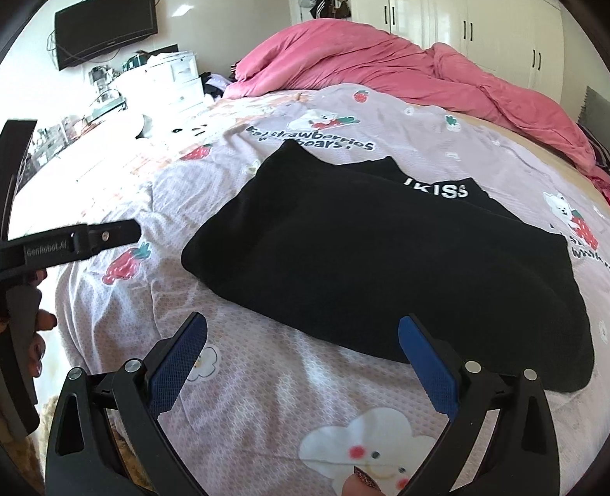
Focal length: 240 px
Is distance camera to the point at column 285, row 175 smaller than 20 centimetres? no
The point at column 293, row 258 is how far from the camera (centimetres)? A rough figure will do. around 20 centimetres
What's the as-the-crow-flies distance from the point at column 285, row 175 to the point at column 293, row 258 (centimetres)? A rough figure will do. around 12 centimetres
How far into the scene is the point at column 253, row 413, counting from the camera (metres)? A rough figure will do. around 0.12 metres
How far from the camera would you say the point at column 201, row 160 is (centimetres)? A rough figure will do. around 36 centimetres
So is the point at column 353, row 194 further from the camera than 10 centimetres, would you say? yes
